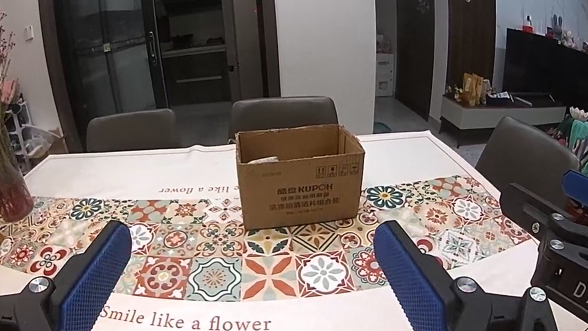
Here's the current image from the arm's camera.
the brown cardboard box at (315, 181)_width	225 millimeters
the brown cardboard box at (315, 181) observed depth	514 millimeters
